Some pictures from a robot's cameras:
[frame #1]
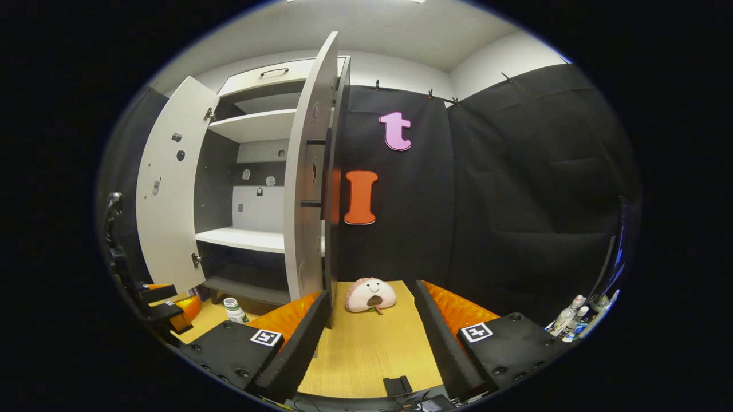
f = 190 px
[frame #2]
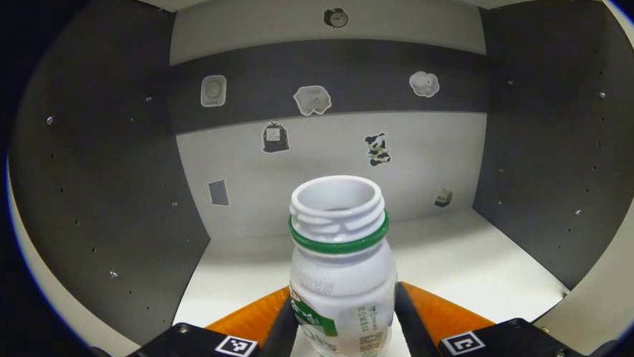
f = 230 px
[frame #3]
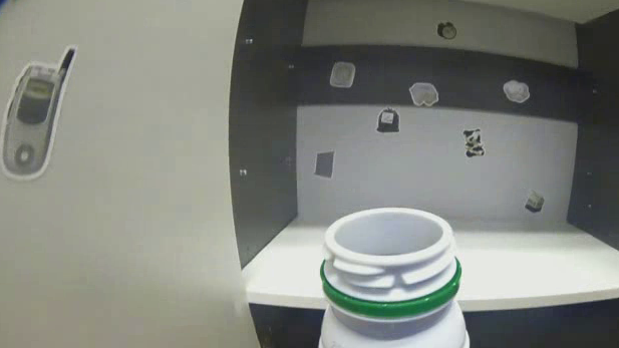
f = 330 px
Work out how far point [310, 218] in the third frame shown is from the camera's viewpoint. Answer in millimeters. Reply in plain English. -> The range from the camera to point [310, 218] in the third frame shown is 540 millimeters.
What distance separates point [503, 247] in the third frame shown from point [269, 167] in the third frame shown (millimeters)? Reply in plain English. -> Point [503, 247] in the third frame shown and point [269, 167] in the third frame shown sit about 330 millimeters from each other.
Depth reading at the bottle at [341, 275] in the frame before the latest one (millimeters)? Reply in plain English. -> The camera is separated from the bottle at [341, 275] in the frame before the latest one by 72 millimeters.
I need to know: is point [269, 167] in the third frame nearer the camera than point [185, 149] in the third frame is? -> no
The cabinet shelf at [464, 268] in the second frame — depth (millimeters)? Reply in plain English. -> Relative to the camera, the cabinet shelf at [464, 268] in the second frame sits at a depth of 237 millimeters.
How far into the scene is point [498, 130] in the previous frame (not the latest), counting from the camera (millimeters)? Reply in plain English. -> The distance from the camera to point [498, 130] in the previous frame (not the latest) is 274 millimeters.
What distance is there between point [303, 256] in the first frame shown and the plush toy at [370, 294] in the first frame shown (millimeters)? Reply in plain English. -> The plush toy at [370, 294] in the first frame shown lies at a distance from point [303, 256] in the first frame shown of about 498 millimeters.
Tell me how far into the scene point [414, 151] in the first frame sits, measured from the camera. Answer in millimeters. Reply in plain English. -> The distance from the camera to point [414, 151] in the first frame is 995 millimeters.
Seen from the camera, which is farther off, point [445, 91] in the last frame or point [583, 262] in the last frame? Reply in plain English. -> Comparing point [445, 91] in the last frame with point [583, 262] in the last frame, the object at greater depth is point [445, 91] in the last frame.
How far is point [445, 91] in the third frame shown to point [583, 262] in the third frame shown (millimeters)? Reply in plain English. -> Point [445, 91] in the third frame shown and point [583, 262] in the third frame shown are 361 millimeters apart.
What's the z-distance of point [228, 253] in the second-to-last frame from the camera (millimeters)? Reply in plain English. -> The z-distance from the camera to point [228, 253] in the second-to-last frame is 333 millimeters.
